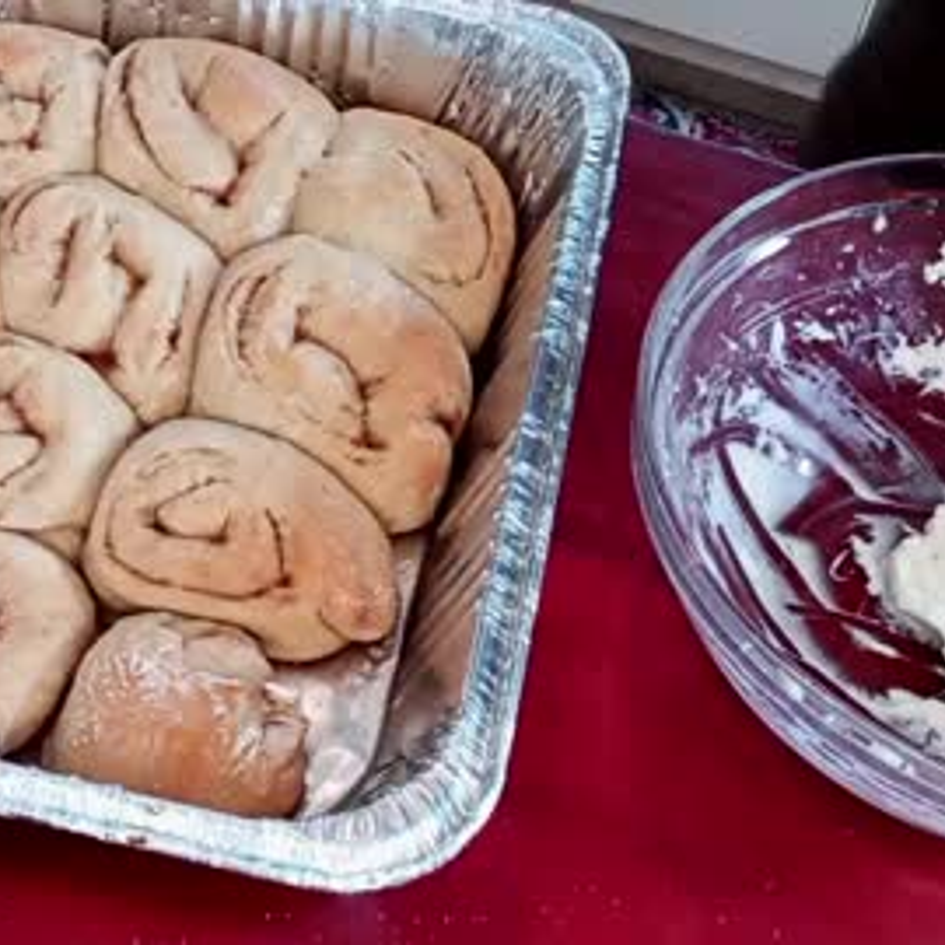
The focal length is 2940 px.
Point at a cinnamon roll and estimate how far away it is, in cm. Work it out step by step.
Position in the image: (243, 540)
Edge pixels: (103, 491), (397, 600)
Span in pixels = sqrt((397 - 103)**2 + (600 - 491)**2) = 314 px
True span ~ 9.2 cm
Depth = focal length * true span / span in pixels = 2940 * 9.2 / 314 = 86.1 cm
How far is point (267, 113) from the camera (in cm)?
95.5
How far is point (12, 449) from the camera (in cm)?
86.8
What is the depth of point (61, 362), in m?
0.893
